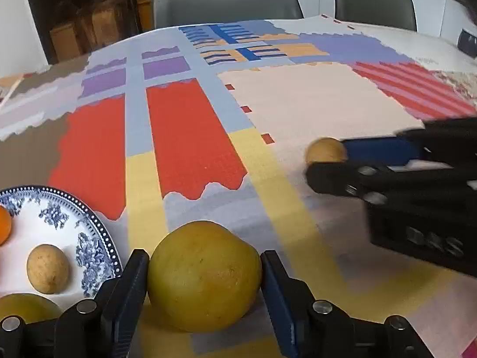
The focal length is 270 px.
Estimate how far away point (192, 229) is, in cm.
10.5
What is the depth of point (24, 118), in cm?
29.4
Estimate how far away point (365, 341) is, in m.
0.061
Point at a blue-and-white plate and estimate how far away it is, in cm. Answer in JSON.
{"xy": [48, 215], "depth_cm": 16.2}
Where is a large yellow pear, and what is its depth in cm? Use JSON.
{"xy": [203, 272], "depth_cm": 9.2}
